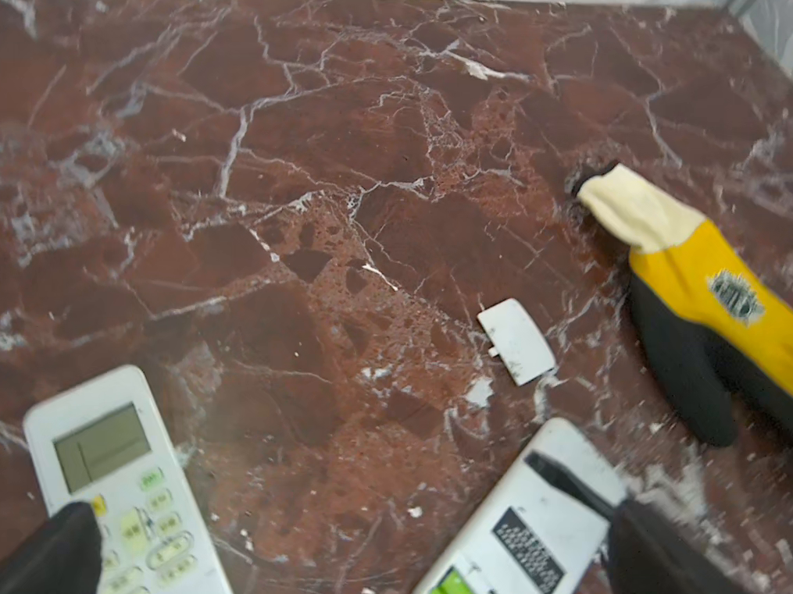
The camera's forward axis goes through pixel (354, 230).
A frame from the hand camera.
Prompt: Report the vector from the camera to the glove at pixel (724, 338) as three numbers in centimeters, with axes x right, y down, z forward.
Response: [24.7, 6.5, 35.1]

